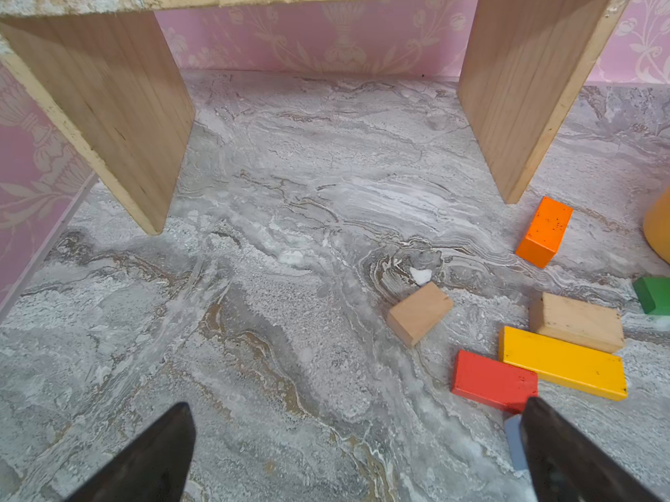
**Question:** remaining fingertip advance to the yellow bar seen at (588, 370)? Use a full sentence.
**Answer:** The along-axis distance from the fingertips to the yellow bar seen at (588, 370) works out to 12.1 cm.

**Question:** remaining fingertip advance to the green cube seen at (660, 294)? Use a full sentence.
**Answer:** The along-axis distance from the fingertips to the green cube seen at (660, 294) works out to 17.3 cm.

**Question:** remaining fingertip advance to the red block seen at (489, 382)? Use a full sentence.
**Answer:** The along-axis distance from the fingertips to the red block seen at (489, 382) works out to 11.4 cm.

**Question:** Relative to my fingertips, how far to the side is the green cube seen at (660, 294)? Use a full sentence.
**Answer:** The lateral move that lines the hand up with the green cube seen at (660, 294) is 26.5 cm to the right.

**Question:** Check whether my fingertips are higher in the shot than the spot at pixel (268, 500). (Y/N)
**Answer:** Y.

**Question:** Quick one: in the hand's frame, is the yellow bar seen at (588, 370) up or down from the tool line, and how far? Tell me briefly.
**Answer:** You'd move 12.3 cm down.

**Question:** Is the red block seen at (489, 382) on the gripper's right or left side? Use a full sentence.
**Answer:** With the gripper as reference, the red block seen at (489, 382) sits to the right.

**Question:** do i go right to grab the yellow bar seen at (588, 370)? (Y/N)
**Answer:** Y

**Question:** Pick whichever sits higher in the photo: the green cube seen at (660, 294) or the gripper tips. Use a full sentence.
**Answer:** In the photo, the green cube seen at (660, 294) appears higher than the gripper tips.

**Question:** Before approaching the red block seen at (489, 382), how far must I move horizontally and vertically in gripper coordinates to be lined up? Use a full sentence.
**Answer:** The gripper should go 9.9 cm to the right and 12.7 cm down.

